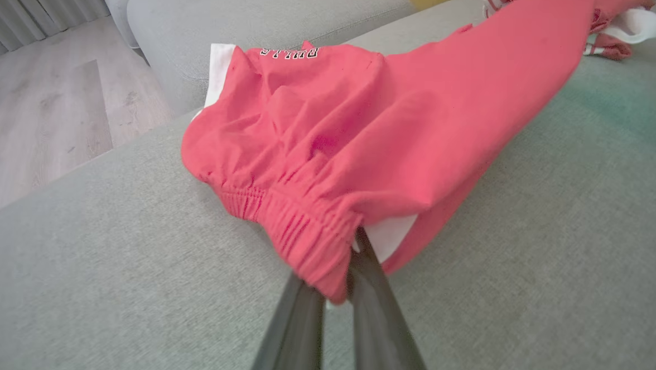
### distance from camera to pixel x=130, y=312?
Around 153 mm.

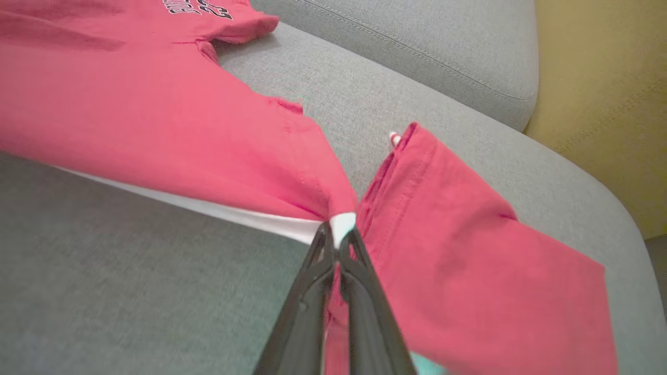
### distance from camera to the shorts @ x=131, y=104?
Around 173 mm.

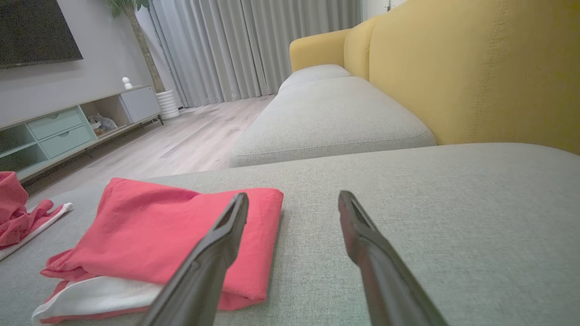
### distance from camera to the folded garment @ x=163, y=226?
Around 224 mm.

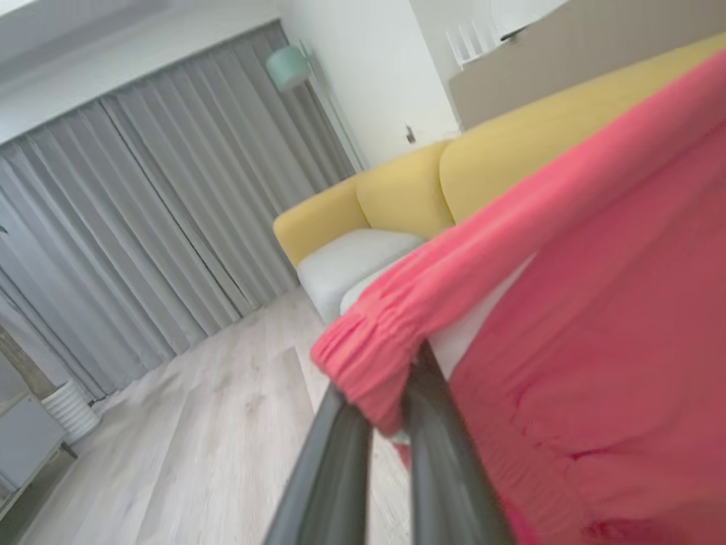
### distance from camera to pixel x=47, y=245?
Around 2875 mm.

